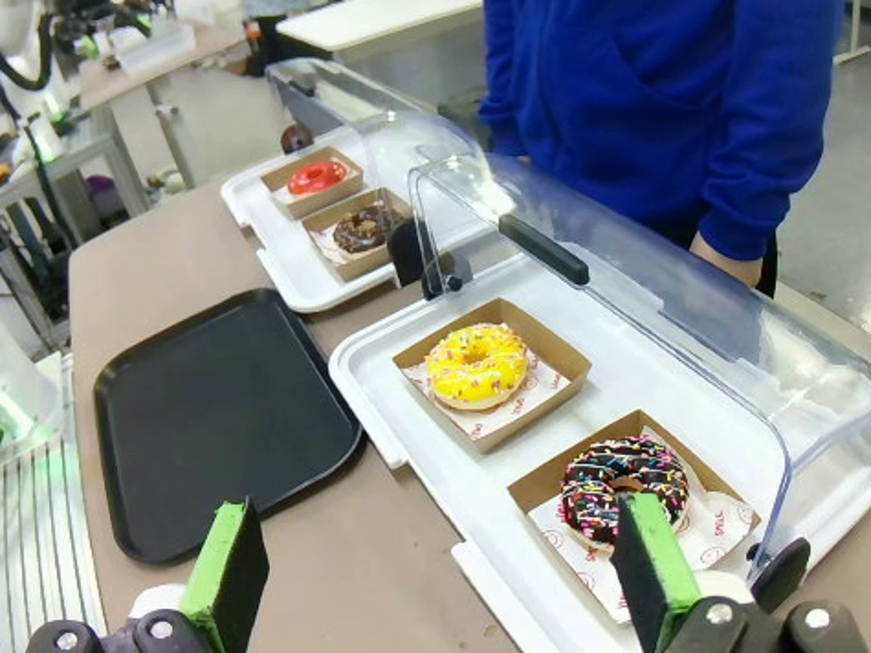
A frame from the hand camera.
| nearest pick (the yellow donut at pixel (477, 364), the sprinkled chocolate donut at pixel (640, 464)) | the sprinkled chocolate donut |
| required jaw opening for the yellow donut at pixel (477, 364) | 9.1 centimeters |
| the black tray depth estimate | 65.0 centimeters |
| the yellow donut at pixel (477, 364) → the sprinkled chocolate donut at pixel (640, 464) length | 18.5 centimeters |
